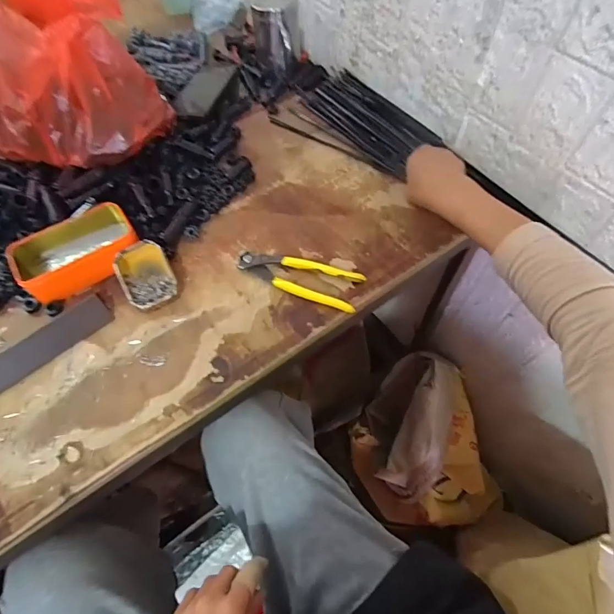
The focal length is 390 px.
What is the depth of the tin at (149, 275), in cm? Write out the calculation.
Edge pixels: (132, 245), (160, 305)
Actual size across the line of sight ≈ 8.4 cm
Apparent size = √((160 − 132)² + (305 − 245)²) = 66 px
Distance from the camera = focal length × actual size ÷ apparent size = 390 × 8.4 ÷ 66 = 49.6 cm
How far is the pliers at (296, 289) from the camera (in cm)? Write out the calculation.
Edge pixels: (237, 267), (351, 305)
Actual size across the line of sight ≈ 15.5 cm
Apparent size = √((351 − 237)² + (305 − 267)²) = 120 px
Distance from the camera = focal length × actual size ÷ apparent size = 390 × 15.5 ÷ 120 = 50.4 cm
